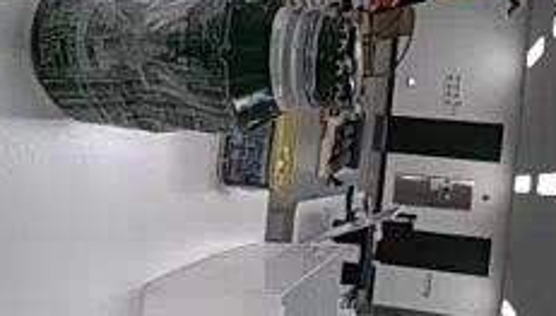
what is distance of the spot at (234, 85) to the camera
1) 19.7 cm 2) 9.7 cm

1

If I'm looking through this camera, how far away is the spot at (516, 148)?
1) 299.4 cm 2) 948.7 cm 3) 1688.6 cm 4) 532.9 cm

2

Along the viewing direction, how far away is the spot at (27, 71)?
1) 22.6 cm 2) 5.2 cm 3) 10.9 cm 4) 47.0 cm

1

So how far away from us is the spot at (391, 102) in this picture?
1) 2185.4 cm 2) 1029.2 cm

2

Tell me the distance between the camera and the spot at (280, 172).
1) 19.3 cm 2) 43.4 cm 3) 12.9 cm 4) 28.9 cm

2

Is distance camera to the spot at (318, 73) smaller than 40 cm?
1) No 2) Yes

2

I'd like the distance from the camera to the spot at (111, 300).
1) 29.8 cm 2) 19.1 cm

1

